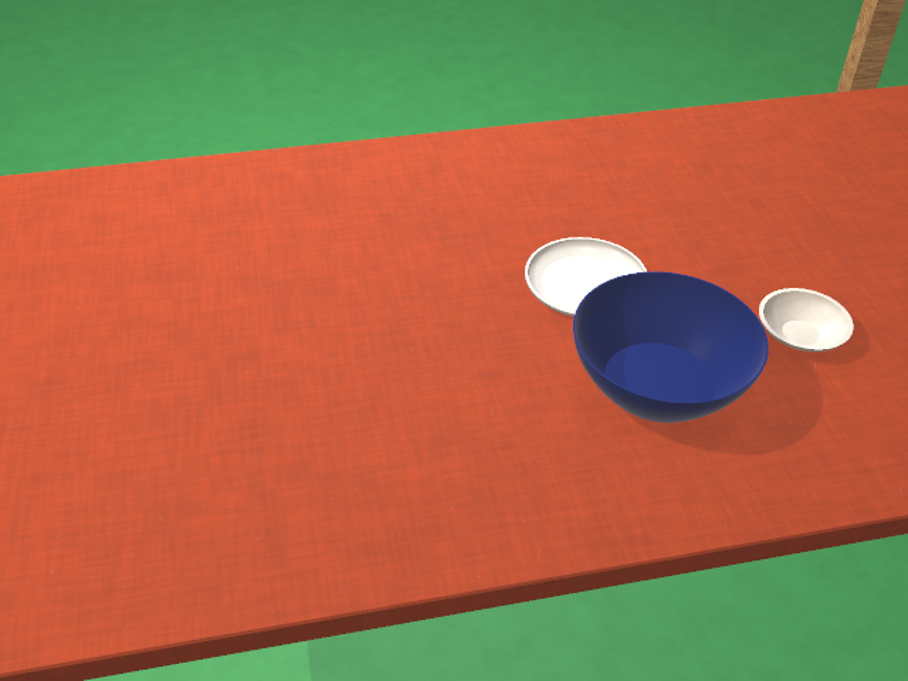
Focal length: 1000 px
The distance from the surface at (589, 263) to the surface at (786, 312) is 22 cm.
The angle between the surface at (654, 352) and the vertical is 90°.
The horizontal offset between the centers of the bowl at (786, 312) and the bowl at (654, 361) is 18 cm.
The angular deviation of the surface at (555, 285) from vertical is 90°.
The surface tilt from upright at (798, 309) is 56°.
